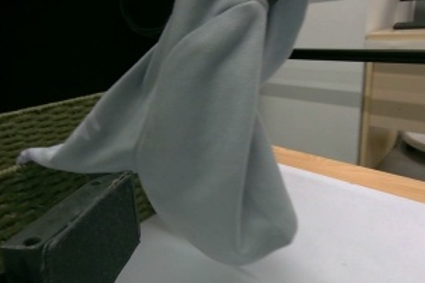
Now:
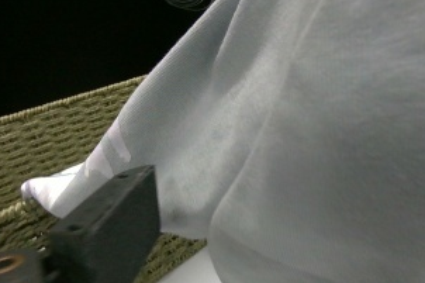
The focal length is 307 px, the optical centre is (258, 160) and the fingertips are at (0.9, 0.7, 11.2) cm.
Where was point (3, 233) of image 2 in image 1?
[3, 185]
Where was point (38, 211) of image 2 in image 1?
[28, 173]
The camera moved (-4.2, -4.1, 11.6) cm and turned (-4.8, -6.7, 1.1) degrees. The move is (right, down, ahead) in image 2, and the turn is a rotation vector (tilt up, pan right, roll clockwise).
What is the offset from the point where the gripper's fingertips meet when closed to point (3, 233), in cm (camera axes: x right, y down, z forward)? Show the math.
Same point in image 1: (3, 185)
Lens distortion: small
Corrected for the turn = (3, 185) rotated by (4.8, 6.7, -1.1) degrees = (60, 162)
Shift in y = 162 − 233 = -71 px
Pixels from centre = 162 − 160 = 2 px
Depth = (focal length × move down − pixels from centre × move ahead) ÷ shift = (307 × (-4.1) − 2 × 11.6) ÷ (-71) = (-1258.7 − 23.2) ÷ (-71) = -1281.9 ÷ (-71) = 18.1 cm
Right of the camera ≈ -15.2 cm
Down from the camera ≈ 4.3 cm
From the fingertips = (right, down, depth) − fingertips = (-15.2, 4.3, 18.1) − (0.9, 0.7, 11.2) = (-16.1, 3.6, 6.9) cm
Between the fingers? no
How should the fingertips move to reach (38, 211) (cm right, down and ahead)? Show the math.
Same point in image 1: (28, 173)
Lens distortion: small
Corrected for the turn = (28, 173) rotated by (4.8, 6.7, -1.1) degrees = (80, 151)
Shift in y = 151 − 211 = -60 px
Pixels from centre = 151 − 160 = -9 px
Depth = (focal length × move down − pixels from centre × move ahead) ÷ shift = (307 × (-4.1) − (-9) × 11.6) ÷ (-60) = (-1258.7 − (-104.4)) ÷ (-60) = -1154.3 ÷ (-60) = 19.2 cm
Right of the camera ≈ -13.9 cm
Down from the camera ≈ 3.3 cm
From the fingertips = (right, down, depth) − fingertips = (-13.9, 3.3, 19.2) − (0.9, 0.7, 11.2) = (-14.8, 2.6, 8.0) cm
Between the fingers? no
